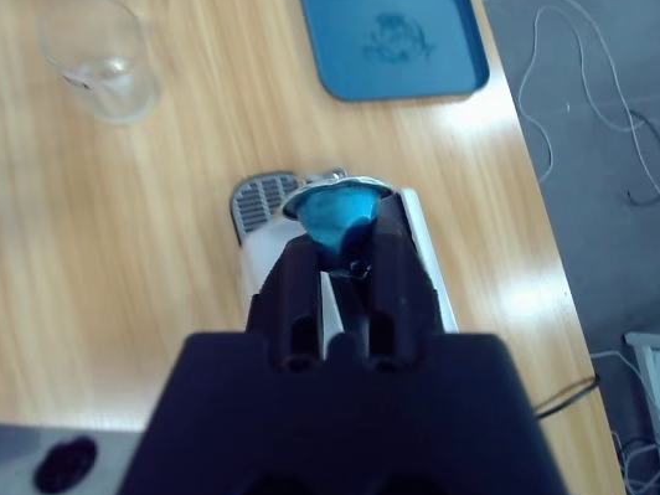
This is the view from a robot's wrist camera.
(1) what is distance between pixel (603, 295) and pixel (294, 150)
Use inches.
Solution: It's about 66.2 in.
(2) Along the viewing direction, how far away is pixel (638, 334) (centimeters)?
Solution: 147.7 cm or so.
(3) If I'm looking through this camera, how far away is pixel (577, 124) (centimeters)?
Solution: 161.0 cm.
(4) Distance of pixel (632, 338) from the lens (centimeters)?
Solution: It's roughly 149.1 cm from the lens.
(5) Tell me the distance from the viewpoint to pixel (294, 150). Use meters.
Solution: I'd estimate 0.400 m.
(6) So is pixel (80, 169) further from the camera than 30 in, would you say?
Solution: No.
